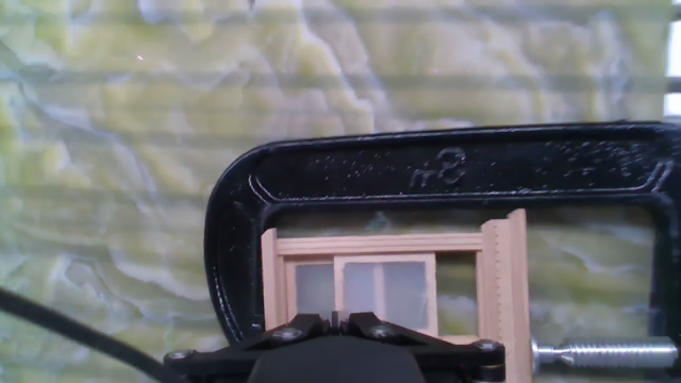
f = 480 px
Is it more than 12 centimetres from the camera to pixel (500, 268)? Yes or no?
Yes.
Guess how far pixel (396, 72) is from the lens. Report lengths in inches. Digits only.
11.5
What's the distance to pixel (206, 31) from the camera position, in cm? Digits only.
31.5
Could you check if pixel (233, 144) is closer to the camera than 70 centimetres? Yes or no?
Yes.
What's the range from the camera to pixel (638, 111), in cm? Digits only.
26.8
